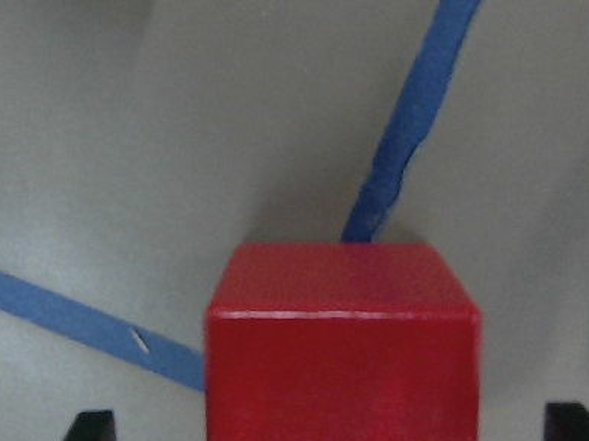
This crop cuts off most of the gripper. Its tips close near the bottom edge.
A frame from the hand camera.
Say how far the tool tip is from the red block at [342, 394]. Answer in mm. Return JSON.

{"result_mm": 42}

